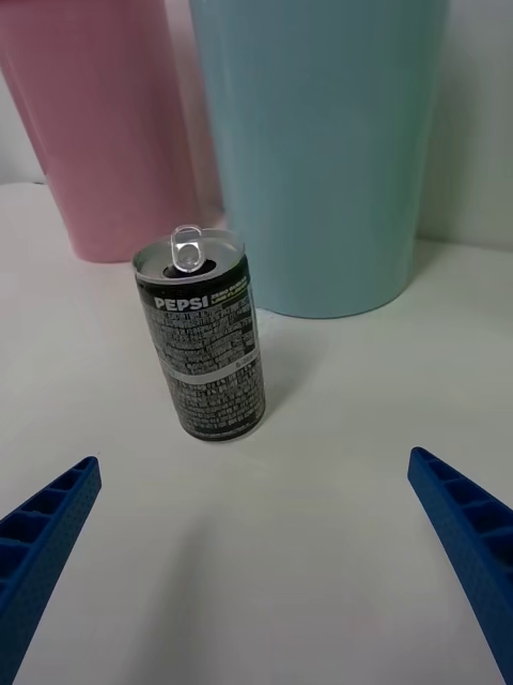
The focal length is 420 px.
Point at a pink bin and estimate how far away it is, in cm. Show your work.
Pixel: (102, 105)
Edge pixels: (30, 136), (180, 110)
Size in the image = √((180 − 30)² + (136 − 110)²) = 152 px
True size ≈ 13.9 cm
Depth = focal length × true size ÷ size in the image = 420 × 13.9 ÷ 152 = 38.4 cm
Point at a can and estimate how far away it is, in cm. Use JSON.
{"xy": [198, 305], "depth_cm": 17.9}
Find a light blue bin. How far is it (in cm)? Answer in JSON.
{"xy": [320, 139], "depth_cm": 24.2}
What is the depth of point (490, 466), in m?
0.20
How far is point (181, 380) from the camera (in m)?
0.21
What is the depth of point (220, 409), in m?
0.22
